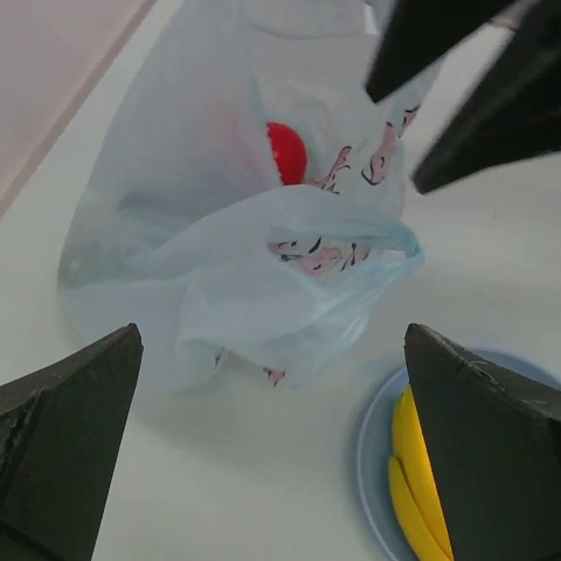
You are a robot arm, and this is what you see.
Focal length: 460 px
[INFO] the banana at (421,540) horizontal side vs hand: right
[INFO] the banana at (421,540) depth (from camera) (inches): 12.9
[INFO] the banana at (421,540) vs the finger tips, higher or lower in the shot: lower
